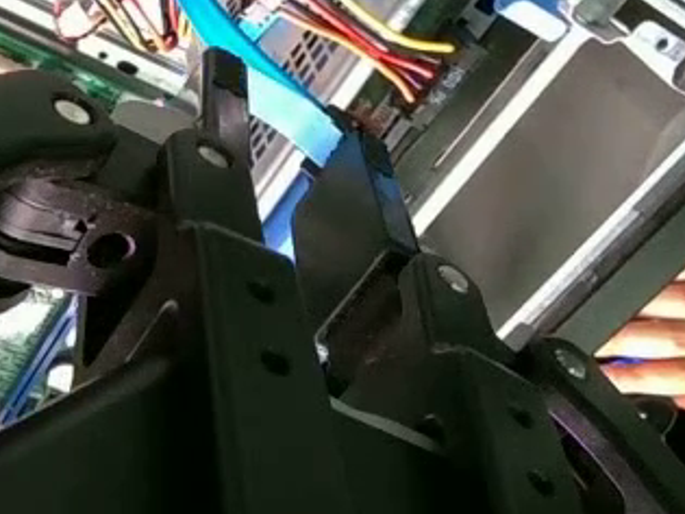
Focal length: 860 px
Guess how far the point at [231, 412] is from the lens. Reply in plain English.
Maybe 7.5 cm.
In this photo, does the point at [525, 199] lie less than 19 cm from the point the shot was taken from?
no
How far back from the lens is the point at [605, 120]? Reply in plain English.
It's 28.3 cm away.
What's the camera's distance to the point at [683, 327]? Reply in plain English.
The point at [683, 327] sits about 48.9 cm away.
